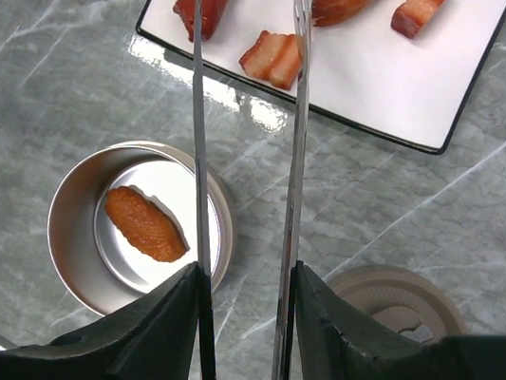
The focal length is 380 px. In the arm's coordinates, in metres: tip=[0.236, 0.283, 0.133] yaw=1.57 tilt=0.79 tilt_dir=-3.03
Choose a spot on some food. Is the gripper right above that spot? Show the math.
Food: at (145, 227)
Where the gripper would land: (274, 236)
Error right in the image ≈ -0.086 m
Error up in the image ≈ 0.008 m
Image right, in the arm's axes = (cos(yaw), sin(yaw)) = (cos(1.57), sin(1.57)) = (0.001, 1.000)
Image up, in the arm's axes = (-sin(yaw), cos(yaw)) = (-1.000, 0.001)
Move = error right · image right + error up · image up = -0.086 · (0.001, 1.000) + 0.008 · (-1.000, 0.001) = (-0.008, -0.086) m
New position = tip + move = (0.236, 0.283) + (-0.008, -0.086) = (0.228, 0.197) m
Length of the move = √((-0.008)² + (-0.086)²) = 0.086 m
Lined up (within 0.02 m)? 0.086 ≥ 0.02, so no
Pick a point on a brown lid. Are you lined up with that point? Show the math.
Brown lid: at (392, 294)
Where the gripper would land: (274, 236)
Error right in the image ≈ 0.082 m
Error up in the image ≈ -0.038 m
Image right, in the arm's axes = (cos(yaw), sin(yaw)) = (cos(1.57), sin(1.57)) = (0.001, 1.000)
Image up, in the arm's axes = (-sin(yaw), cos(yaw)) = (-1.000, 0.001)
Move = error right · image right + error up · image up = 0.082 · (0.001, 1.000) + (-0.038) · (-1.000, 0.001) = (0.038, 0.082) m
New position = tip + move = (0.236, 0.283) + (0.038, 0.082) = (0.274, 0.365) m
Length of the move = √(0.038² + 0.082²) = 0.090 m
Lined up (within 0.02 m)? 0.090 ≥ 0.02, so no
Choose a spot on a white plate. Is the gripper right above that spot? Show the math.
White plate: at (401, 89)
Where the gripper would land: (274, 236)
Error right in the image ≈ 0.083 m
Error up in the image ≈ 0.097 m
Image right, in the arm's axes = (cos(yaw), sin(yaw)) = (cos(1.57), sin(1.57)) = (0.001, 1.000)
Image up, in the arm's axes = (-sin(yaw), cos(yaw)) = (-1.000, 0.001)
Move = error right · image right + error up · image up = 0.083 · (0.001, 1.000) + 0.097 · (-1.000, 0.001) = (-0.097, 0.083) m
New position = tip + move = (0.236, 0.283) + (-0.097, 0.083) = (0.139, 0.366) m
Length of the move = √((-0.097)² + 0.083²) = 0.128 m
Lined up (within 0.02 m)? 0.128 ≥ 0.02, so no
